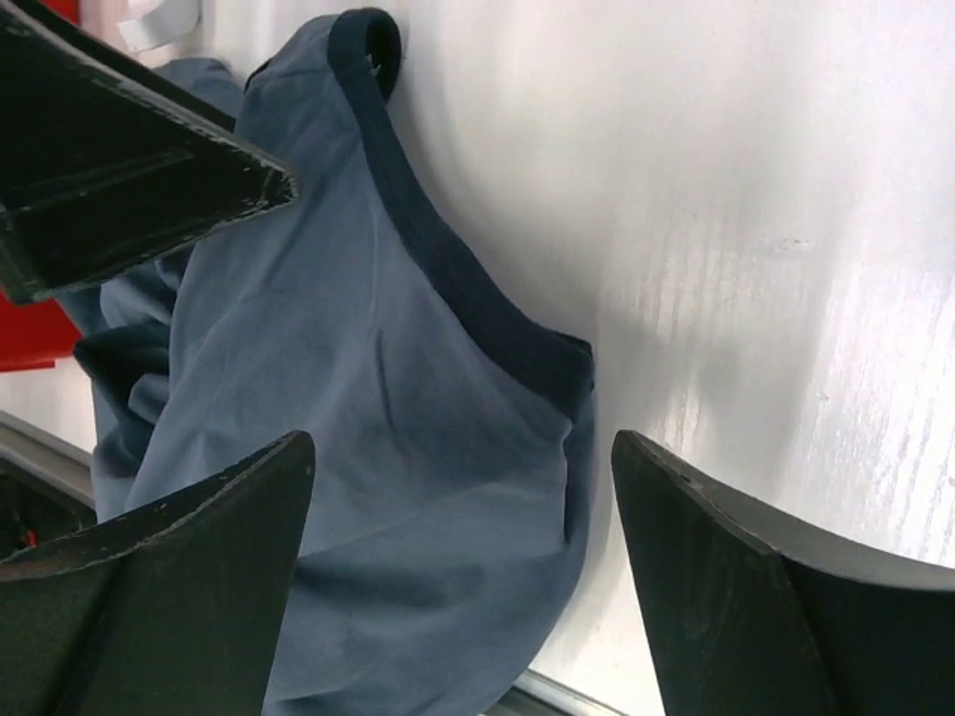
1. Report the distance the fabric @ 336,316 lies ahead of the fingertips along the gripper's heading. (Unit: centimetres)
Around 5.9 cm.
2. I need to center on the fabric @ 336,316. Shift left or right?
Left.
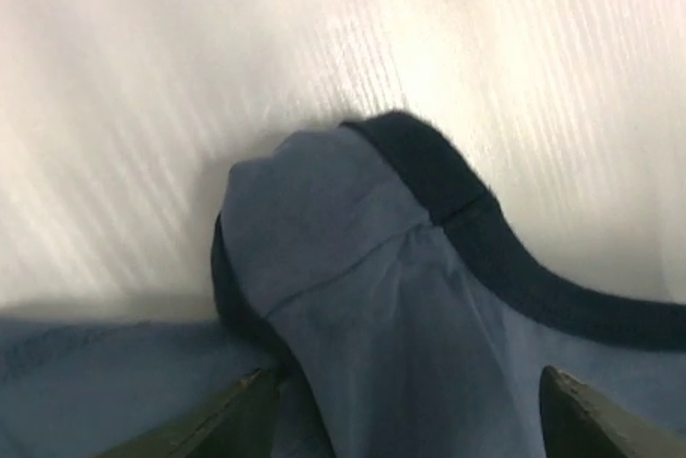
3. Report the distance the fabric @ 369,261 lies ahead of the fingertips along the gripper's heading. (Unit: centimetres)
Around 1.8 cm.
